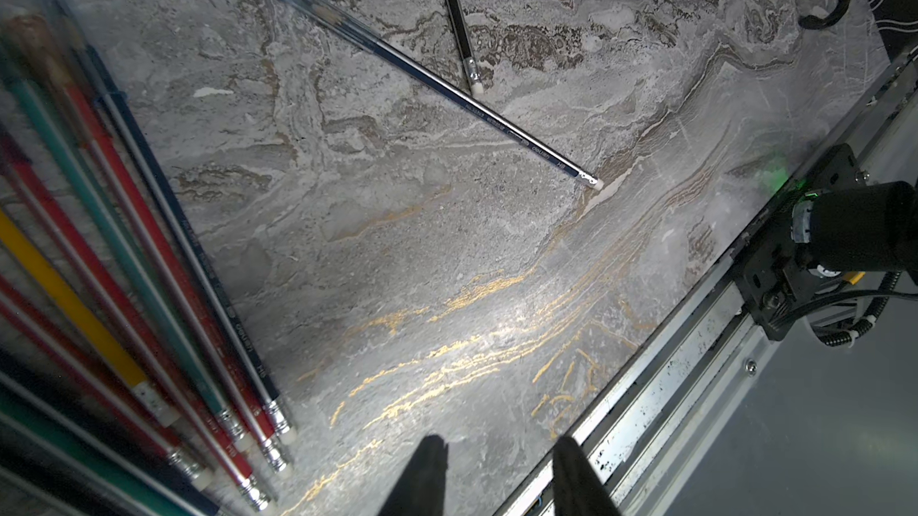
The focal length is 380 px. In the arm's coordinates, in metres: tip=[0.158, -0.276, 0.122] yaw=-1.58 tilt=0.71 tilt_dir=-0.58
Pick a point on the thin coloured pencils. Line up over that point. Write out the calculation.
Thin coloured pencils: pixel (152, 295)
Going straight down, the gripper lands at: (411, 375)
Error right in the image ≈ -0.103 m
Error up in the image ≈ 0.038 m
Image right, in the arm's axes = (cos(yaw), sin(yaw)) = (cos(-1.58), sin(-1.58)) = (-0.009, -1.000)
Image up, in the arm's axes = (-sin(yaw), cos(yaw)) = (1.000, -0.009)
Move = error right · image right + error up · image up = -0.103 · (-0.009, -1.000) + 0.038 · (1.000, -0.009) = (0.039, 0.103) m
New position = tip + move = (0.158, -0.276) + (0.039, 0.103) = (0.197, -0.173) m
Distance to move = √(0.039² + 0.103²) = 0.110 m
Lined up before moving (within 0.02 m)? 0.110 ≥ 0.02, so no
